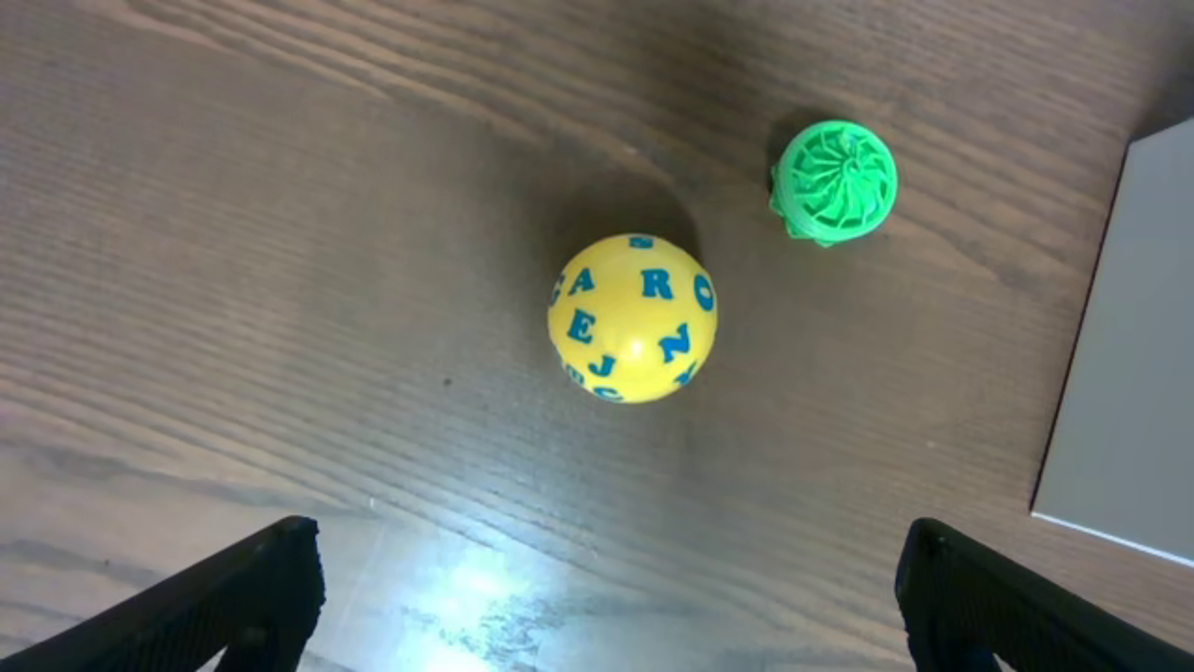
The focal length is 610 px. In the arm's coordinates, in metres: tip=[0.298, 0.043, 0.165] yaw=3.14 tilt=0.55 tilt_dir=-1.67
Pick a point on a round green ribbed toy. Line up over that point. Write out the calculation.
Round green ribbed toy: pixel (834, 174)
Where the gripper would land: (575, 447)
Gap right in the image ≈ 0.108 m
Gap up in the image ≈ 0.118 m
Image right, in the arm's axes = (cos(yaw), sin(yaw)) = (cos(3.14), sin(3.14)) = (-1.000, 0.002)
Image up, in the arm's axes = (-sin(yaw), cos(yaw)) = (-0.002, -1.000)
Move = gap right * image right + gap up * image up = 0.108 * (-1.000, 0.002) + 0.118 * (-0.002, -1.000) = (-0.108, -0.118) m
Target = tip + move = (0.298, 0.043) + (-0.108, -0.118) = (0.190, -0.075) m
Distance to move = sqrt((-0.108)^2 + (-0.118)^2) = 0.160 m
Already lined up (within 0.02 m)? 0.160 >= 0.02, so no
